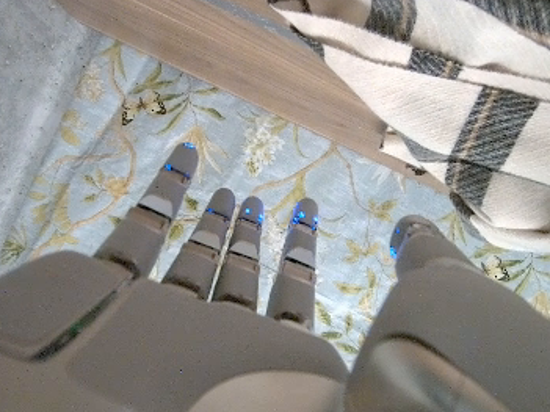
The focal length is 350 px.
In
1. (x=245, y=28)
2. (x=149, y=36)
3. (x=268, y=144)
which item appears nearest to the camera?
(x=245, y=28)

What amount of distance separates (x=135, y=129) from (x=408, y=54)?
1.662ft

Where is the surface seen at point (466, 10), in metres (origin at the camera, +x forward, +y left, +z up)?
(0.223, -0.118, 0.111)

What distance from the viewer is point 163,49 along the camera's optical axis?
22.80 inches

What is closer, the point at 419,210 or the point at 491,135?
the point at 491,135

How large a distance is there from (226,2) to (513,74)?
27.9cm

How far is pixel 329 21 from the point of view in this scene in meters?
0.292

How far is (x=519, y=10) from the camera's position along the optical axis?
7.32 inches

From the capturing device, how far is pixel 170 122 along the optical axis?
25.07 inches

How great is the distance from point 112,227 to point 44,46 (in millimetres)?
305

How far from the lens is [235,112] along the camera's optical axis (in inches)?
25.29

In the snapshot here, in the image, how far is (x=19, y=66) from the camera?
0.555 m

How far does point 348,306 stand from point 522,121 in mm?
419

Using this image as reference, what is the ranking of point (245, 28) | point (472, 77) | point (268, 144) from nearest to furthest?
point (472, 77) → point (245, 28) → point (268, 144)

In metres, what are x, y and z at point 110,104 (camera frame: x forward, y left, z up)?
(0.637, 0.302, 0.172)

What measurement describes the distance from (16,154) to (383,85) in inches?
24.92

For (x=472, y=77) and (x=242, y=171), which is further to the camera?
(x=242, y=171)

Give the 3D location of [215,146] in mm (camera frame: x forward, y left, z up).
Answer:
(636, 109, 99)

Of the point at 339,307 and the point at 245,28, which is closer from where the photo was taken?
the point at 245,28

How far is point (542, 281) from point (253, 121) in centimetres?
58.9

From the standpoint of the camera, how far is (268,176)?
0.634 meters

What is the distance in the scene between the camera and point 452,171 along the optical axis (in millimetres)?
337

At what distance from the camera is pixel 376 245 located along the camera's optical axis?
2.071ft
